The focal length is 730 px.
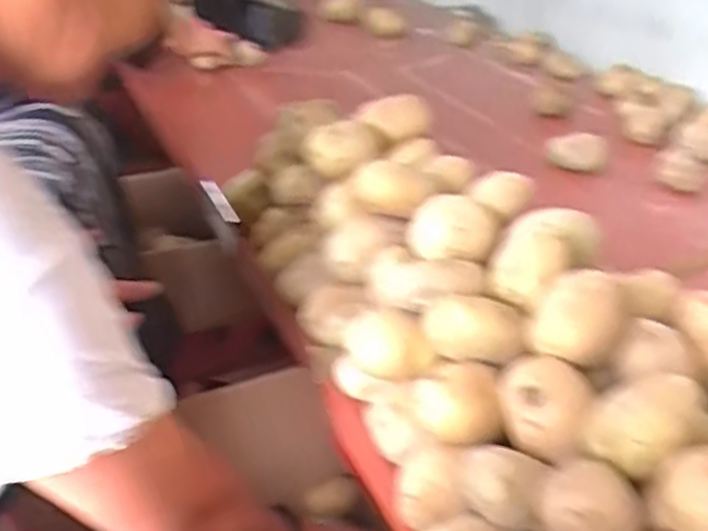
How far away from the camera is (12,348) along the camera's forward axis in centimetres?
39.8

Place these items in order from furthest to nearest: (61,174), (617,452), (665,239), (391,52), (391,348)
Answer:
(391,52), (61,174), (665,239), (391,348), (617,452)

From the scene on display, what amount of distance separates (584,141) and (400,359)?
547 mm

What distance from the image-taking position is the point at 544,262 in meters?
0.483

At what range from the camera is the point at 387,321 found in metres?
0.511

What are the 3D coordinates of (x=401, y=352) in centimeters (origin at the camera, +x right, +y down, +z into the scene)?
(3.2, 6.0, 49.9)

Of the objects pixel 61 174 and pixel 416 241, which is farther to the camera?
pixel 61 174

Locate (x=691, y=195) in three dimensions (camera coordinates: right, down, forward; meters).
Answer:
(0.399, -0.082, 0.862)

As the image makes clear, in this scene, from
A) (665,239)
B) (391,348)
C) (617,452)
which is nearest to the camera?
(617,452)

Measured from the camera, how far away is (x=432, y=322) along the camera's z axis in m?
0.479

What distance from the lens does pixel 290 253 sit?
670 millimetres

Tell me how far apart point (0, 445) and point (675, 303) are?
0.446 m

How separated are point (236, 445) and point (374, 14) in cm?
114.8

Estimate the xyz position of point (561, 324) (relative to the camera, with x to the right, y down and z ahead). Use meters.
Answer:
(0.131, 0.037, 0.460)

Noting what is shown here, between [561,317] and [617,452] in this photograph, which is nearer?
[617,452]

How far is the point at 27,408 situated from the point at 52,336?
5.2cm

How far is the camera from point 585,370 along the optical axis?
18.40 inches

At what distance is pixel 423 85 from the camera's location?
4.310ft

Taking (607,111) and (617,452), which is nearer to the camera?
(617,452)

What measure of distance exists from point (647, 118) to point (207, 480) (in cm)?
81.1

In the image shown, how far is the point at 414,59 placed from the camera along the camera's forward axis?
1342 mm

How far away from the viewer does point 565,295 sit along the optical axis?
0.466 m

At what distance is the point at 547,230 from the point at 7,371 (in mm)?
351
